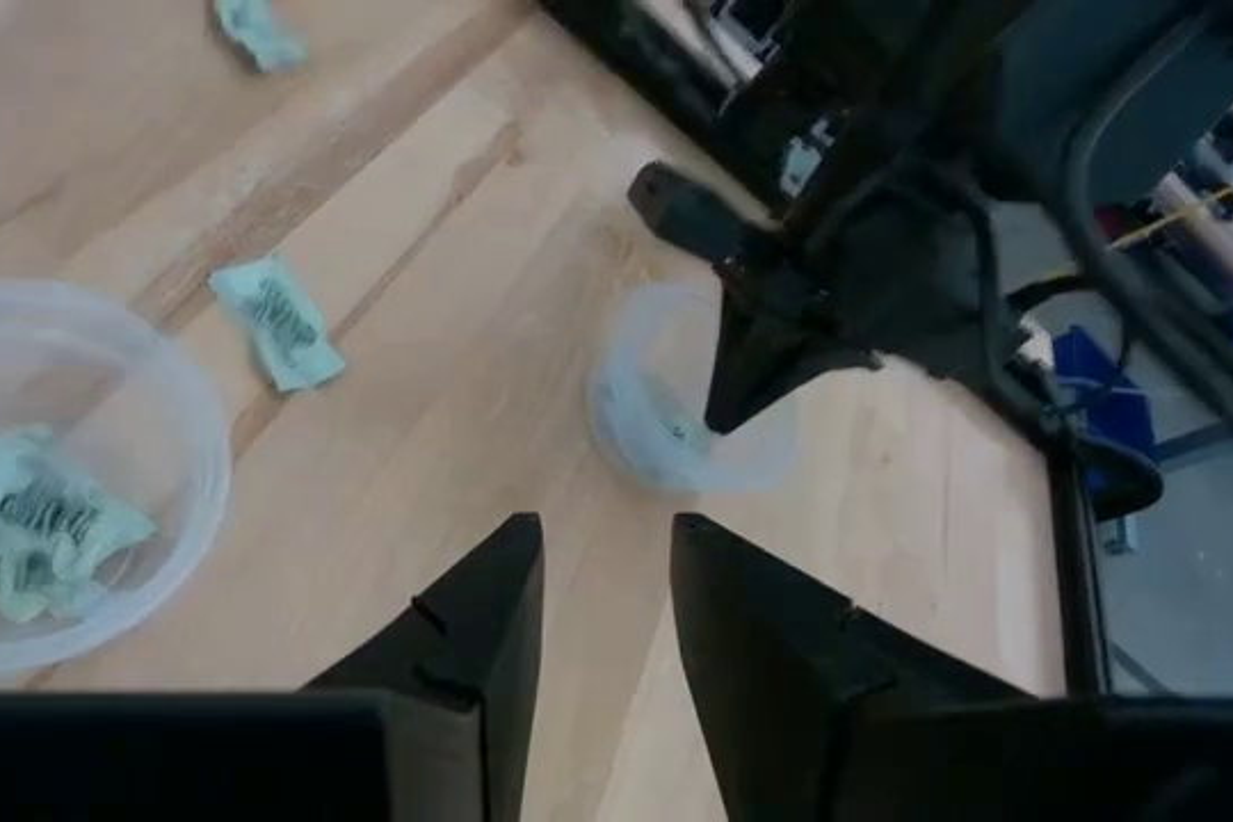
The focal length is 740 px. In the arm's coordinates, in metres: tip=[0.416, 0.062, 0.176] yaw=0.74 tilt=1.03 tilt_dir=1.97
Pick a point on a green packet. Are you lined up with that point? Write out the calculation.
Green packet: at (266, 300)
Spot straight below the gripper: (296, 736)
Offset right in the picture ≈ -0.045 m
Offset up in the picture ≈ 0.161 m
Picture right, in the arm's axes = (cos(yaw), sin(yaw)) = (cos(0.74), sin(0.74)) = (0.738, 0.674)
Picture up, in the arm's axes = (-sin(yaw), cos(yaw)) = (-0.674, 0.738)
Move = offset right * picture right + offset up * picture up = -0.045 * (0.738, 0.674) + 0.161 * (-0.674, 0.738) = (-0.142, 0.088) m
Goal = tip + move = (0.416, 0.062) + (-0.142, 0.088) = (0.274, 0.150) m
Length of the move = sqrt((-0.142)^2 + 0.088^2) = 0.167 m
Lined up (within 0.02 m)? 0.167 >= 0.02, so no
